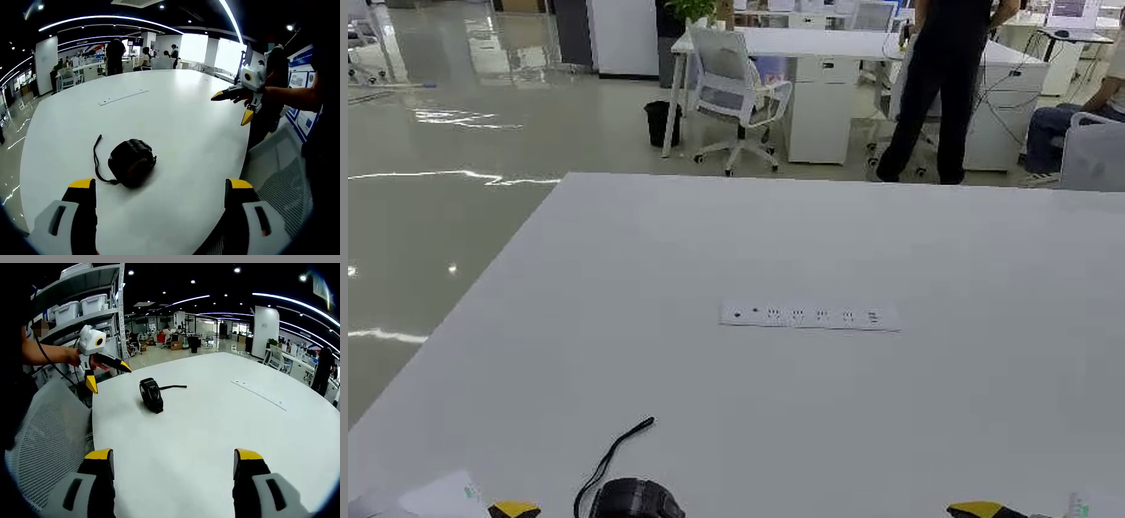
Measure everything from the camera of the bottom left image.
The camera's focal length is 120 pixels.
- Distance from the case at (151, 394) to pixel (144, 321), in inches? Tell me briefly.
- Roughly 252.4 in.
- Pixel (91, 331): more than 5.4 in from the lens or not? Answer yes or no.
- yes
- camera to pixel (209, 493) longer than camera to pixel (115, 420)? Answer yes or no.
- no
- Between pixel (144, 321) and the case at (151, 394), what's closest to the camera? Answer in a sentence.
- It looks like the case at (151, 394) is nearer.
